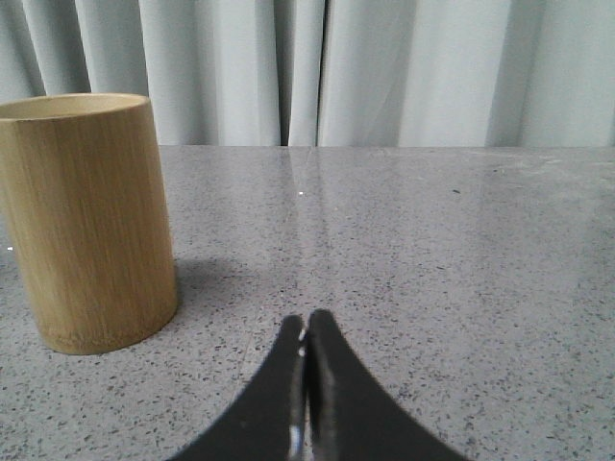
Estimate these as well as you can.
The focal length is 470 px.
Q1. How far does the camera sit from pixel x=360, y=441? Roughly is fine.
A1. It's 63 mm away.

Q2. Compute the depth of pixel x=516, y=308 in camera coordinates. Roughly is fine.
A2. The camera is 293 mm from pixel x=516, y=308.

Q3. Is the camera closer to pixel x=271, y=234 than to pixel x=403, y=123?
A3. Yes.

